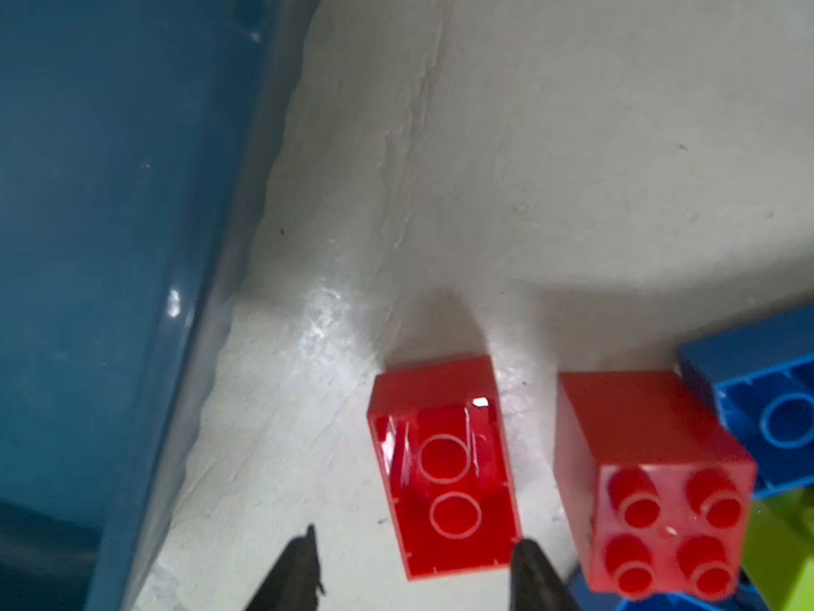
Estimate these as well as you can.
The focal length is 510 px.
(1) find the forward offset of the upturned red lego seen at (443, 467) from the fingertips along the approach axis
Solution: The approach-axis offset between the TCP and the upturned red lego seen at (443, 467) is 1.1 inches.
